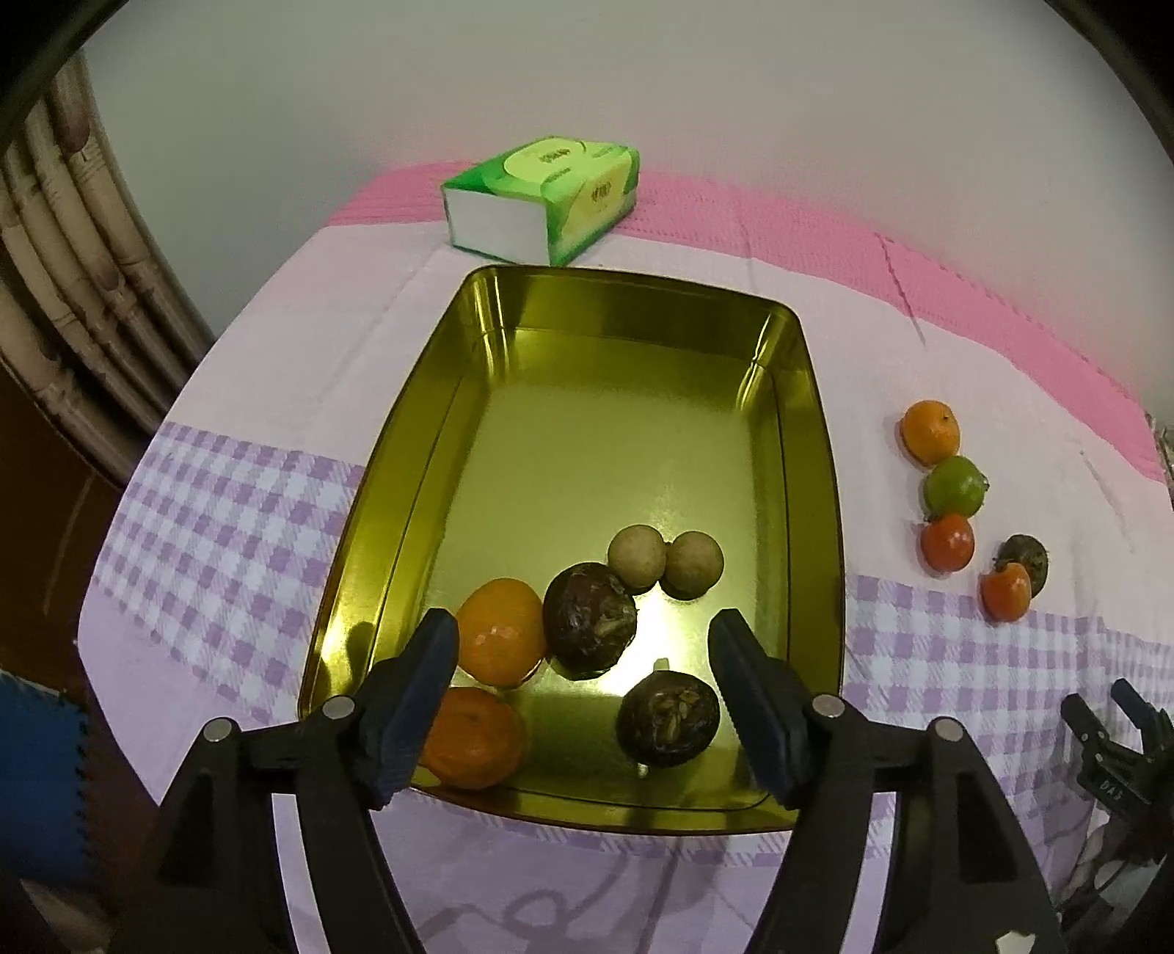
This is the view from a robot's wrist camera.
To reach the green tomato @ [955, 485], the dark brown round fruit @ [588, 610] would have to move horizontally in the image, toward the right.
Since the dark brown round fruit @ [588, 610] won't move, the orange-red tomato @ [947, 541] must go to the left in the image to meet it.
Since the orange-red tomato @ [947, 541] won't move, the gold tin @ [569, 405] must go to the right in the image to meet it.
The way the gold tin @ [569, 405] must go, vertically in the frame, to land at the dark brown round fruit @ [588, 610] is down.
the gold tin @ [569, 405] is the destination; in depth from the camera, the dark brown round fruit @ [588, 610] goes farther
